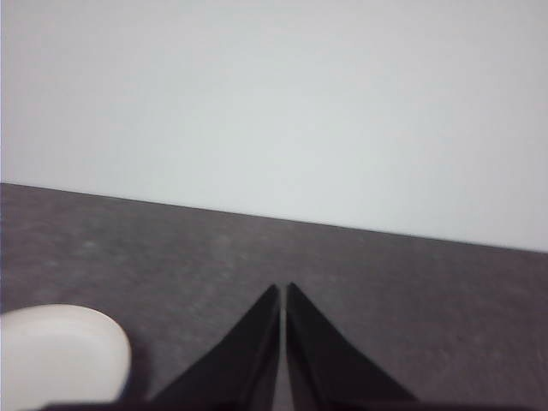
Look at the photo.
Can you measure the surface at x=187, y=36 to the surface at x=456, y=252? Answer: Roughly 61.7 cm in a straight line.
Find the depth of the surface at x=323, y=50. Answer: Approximately 64.5 cm.
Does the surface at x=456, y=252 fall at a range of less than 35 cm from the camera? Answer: no
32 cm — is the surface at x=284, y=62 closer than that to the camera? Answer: no
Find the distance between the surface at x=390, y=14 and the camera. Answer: The depth is 60.6 cm.
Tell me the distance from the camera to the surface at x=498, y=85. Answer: The camera is 61.9 cm from the surface at x=498, y=85.
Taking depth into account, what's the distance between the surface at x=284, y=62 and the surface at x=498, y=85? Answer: 34.8 cm or so.
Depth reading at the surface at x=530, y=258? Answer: Roughly 70.0 cm.
